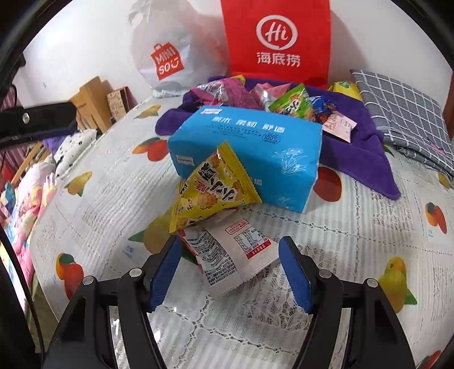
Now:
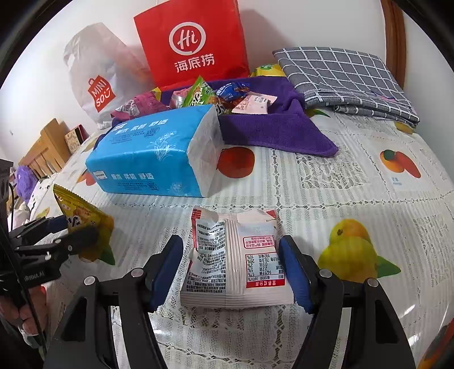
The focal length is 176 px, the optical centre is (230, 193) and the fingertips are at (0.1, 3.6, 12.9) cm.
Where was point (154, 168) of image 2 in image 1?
[269, 178]
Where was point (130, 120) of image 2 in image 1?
[222, 107]
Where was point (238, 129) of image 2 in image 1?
[334, 154]
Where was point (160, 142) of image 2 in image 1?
[288, 157]
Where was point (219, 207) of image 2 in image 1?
[315, 226]
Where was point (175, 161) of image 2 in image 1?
[299, 181]
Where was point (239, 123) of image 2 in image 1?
[336, 149]
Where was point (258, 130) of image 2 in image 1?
[349, 160]
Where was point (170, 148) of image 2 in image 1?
[301, 169]
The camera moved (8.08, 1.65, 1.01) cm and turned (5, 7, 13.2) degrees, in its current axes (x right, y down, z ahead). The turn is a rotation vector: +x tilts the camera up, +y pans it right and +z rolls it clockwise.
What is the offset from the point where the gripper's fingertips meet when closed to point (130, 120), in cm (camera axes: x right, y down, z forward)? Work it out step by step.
Match in image 1: (222, 107)
Lens distortion: too large to triangulate
Depth ≈ 19.0 cm
Right of the camera ≈ -13.2 cm
Down from the camera ≈ -9.6 cm
Offset = (right, down, depth) - fingertips = (-13.2, -9.6, 19.0) - (0.1, 3.6, 12.9) = (-13.3, -13.2, 6.1) cm
Between the fingers? no
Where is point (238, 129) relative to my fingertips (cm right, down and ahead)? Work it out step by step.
Match in image 1: (334, 154)
Lens distortion: too large to triangulate
Depth ≈ 19.2 cm
Right of the camera ≈ 0.9 cm
Down from the camera ≈ -7.4 cm
Offset = (right, down, depth) - fingertips = (0.9, -7.4, 19.2) - (0.1, 3.6, 12.9) = (0.8, -11.0, 6.3) cm
Between the fingers? no
